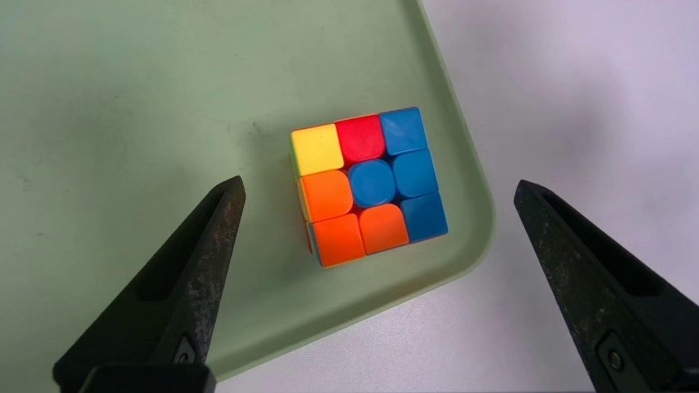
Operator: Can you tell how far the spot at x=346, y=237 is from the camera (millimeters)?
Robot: 145 mm
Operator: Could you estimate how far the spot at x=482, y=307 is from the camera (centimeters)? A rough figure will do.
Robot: 21 cm
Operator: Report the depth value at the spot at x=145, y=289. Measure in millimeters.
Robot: 78 mm
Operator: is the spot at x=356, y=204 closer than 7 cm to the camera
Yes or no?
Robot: No
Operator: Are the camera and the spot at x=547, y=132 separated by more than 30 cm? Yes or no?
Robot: No
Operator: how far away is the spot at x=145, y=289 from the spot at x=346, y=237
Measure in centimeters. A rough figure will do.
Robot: 8 cm
